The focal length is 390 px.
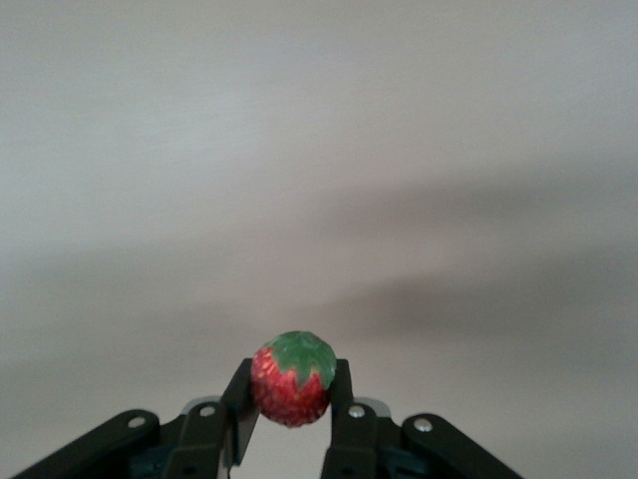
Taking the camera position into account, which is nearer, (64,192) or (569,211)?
(569,211)

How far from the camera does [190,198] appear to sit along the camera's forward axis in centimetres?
25.0

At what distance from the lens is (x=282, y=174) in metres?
0.242

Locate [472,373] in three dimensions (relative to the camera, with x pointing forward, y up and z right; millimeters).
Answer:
(263, -91, 103)

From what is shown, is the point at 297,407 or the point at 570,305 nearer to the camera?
the point at 297,407

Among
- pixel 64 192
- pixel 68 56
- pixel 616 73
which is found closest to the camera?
pixel 616 73

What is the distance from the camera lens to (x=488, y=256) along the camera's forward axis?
9.60 inches

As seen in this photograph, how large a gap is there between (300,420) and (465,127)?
18.5cm

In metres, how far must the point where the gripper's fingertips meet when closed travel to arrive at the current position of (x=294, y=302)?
0.099

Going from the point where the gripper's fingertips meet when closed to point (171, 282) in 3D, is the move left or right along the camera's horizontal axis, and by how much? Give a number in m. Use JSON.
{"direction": "left", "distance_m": 0.092}

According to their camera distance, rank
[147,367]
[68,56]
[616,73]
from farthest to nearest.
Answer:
1. [147,367]
2. [68,56]
3. [616,73]

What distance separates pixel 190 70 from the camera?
0.232 m

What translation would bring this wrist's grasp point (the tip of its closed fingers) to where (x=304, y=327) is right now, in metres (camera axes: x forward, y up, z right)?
(0.101, 0.000, -0.001)

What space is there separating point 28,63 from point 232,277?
0.184m

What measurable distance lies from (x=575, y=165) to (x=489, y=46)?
3.40 inches

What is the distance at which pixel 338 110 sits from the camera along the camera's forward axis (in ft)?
0.757

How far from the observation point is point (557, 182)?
230mm

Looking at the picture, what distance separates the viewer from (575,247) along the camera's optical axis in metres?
0.238

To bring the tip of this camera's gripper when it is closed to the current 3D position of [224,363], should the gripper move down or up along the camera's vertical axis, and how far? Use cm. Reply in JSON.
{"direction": "down", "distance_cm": 2.8}

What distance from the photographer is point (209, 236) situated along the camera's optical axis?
25.5 cm

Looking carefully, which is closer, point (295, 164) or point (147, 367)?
point (295, 164)

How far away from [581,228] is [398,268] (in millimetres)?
114

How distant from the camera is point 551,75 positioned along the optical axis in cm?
21.7

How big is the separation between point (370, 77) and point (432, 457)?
0.198m

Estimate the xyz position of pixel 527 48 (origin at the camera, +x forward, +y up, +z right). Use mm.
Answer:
(215, 108, 116)

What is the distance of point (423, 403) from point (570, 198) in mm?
166

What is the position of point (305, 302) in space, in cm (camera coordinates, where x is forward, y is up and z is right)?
(26.1, -4.2, -1.1)
